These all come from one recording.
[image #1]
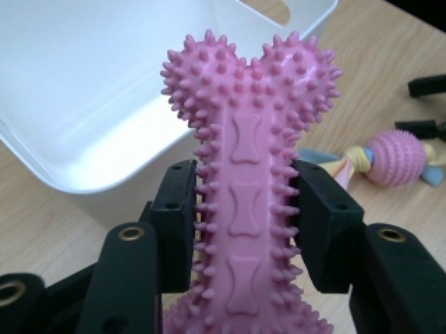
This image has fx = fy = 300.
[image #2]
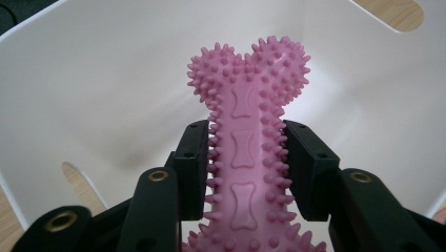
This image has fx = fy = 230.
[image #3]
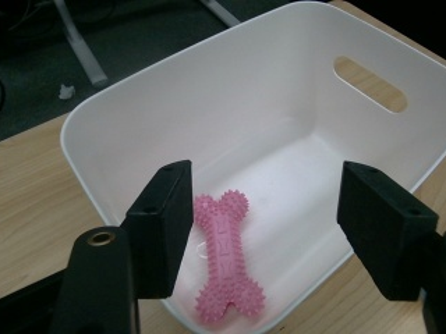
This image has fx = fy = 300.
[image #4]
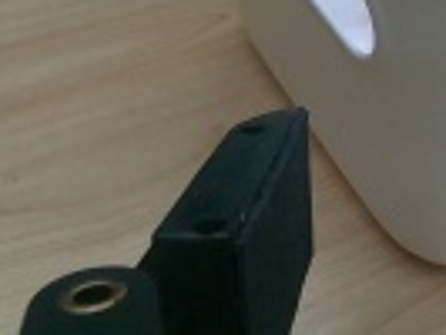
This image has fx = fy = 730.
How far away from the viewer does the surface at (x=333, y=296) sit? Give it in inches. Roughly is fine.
10 in, roughly.
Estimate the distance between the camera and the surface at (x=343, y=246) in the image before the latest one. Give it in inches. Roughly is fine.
Approximately 11 in.
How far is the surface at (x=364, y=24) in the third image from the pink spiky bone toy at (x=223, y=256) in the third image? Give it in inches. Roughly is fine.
9 in
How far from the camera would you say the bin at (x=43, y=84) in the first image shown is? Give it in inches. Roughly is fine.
Close to 11 in.
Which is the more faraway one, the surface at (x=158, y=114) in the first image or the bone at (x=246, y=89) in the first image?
Looks like the surface at (x=158, y=114) in the first image.
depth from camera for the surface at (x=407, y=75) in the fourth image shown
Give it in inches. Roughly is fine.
Maybe 7 in.
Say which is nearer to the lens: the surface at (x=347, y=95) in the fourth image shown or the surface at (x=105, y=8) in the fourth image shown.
The closer one is the surface at (x=347, y=95) in the fourth image shown.
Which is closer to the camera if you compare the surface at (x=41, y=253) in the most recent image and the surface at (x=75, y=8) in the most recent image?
That would be the surface at (x=41, y=253) in the most recent image.
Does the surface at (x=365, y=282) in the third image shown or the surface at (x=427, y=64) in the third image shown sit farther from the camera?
It would be the surface at (x=365, y=282) in the third image shown.
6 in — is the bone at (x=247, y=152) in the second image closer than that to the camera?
yes
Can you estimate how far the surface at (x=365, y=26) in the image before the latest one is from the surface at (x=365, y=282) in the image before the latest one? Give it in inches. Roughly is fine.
Estimated: 9 in.
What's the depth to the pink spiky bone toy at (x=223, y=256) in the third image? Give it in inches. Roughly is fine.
The camera is 10 in from the pink spiky bone toy at (x=223, y=256) in the third image.
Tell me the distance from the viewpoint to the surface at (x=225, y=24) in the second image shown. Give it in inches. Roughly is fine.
The depth is 9 in.
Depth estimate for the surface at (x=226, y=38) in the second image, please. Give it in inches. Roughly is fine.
Somewhere near 9 in.
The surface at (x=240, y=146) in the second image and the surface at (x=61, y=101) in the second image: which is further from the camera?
My answer is the surface at (x=61, y=101) in the second image.
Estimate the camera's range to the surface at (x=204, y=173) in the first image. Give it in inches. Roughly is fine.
It's 3 in away.
